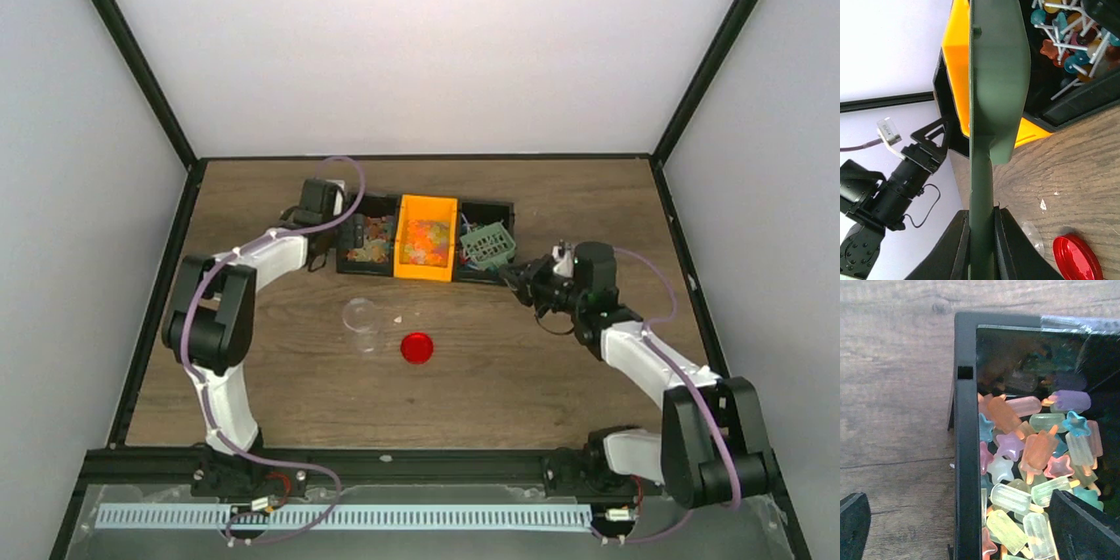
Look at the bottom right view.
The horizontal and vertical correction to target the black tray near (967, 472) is 0.3cm to the right and 1.6cm up.
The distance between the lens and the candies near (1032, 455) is 16.0cm.
